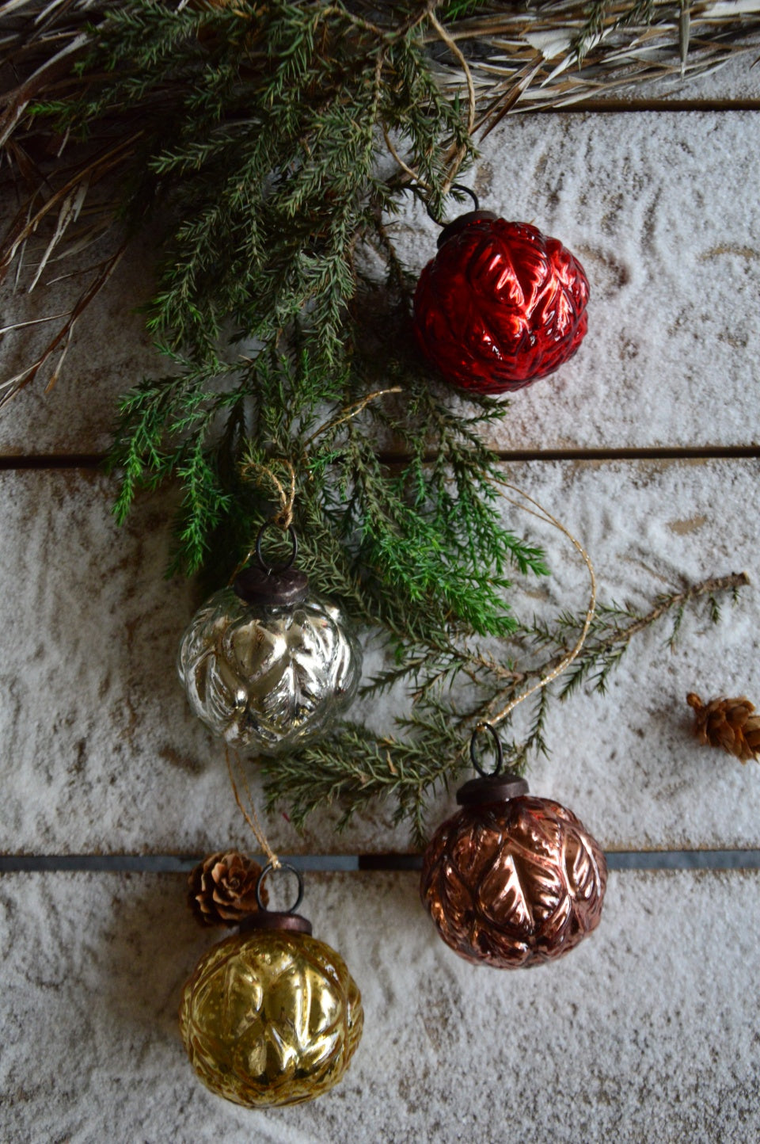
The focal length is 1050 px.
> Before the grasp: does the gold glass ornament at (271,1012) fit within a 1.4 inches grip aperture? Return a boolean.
false
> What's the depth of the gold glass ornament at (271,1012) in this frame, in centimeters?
about 41.7 centimeters
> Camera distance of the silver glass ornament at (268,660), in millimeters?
about 433 millimeters
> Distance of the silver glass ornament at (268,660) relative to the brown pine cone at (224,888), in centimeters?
about 11.3 centimeters
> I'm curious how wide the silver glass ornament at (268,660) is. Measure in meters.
about 0.076 meters
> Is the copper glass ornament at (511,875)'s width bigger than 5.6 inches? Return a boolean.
false
